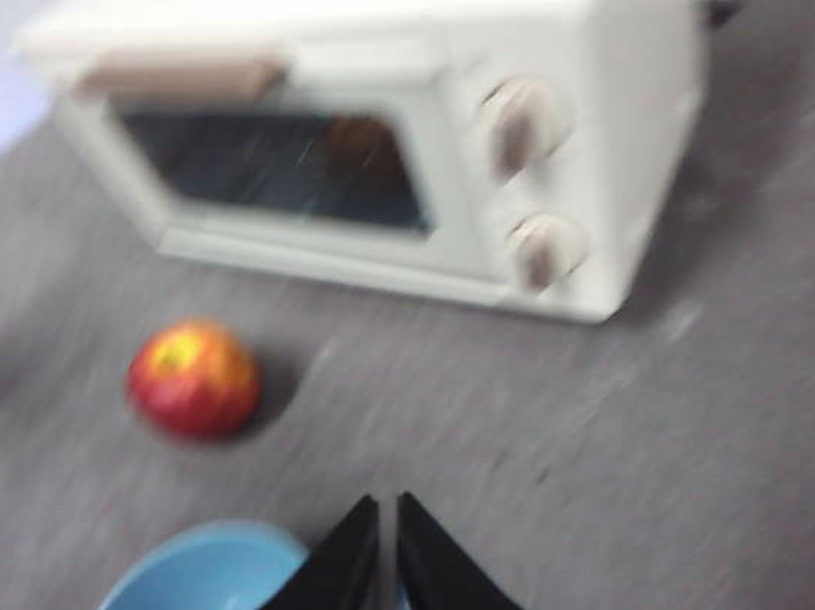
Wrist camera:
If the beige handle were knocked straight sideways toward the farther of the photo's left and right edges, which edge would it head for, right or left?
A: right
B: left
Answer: A
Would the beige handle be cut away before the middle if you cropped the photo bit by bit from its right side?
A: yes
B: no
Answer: B
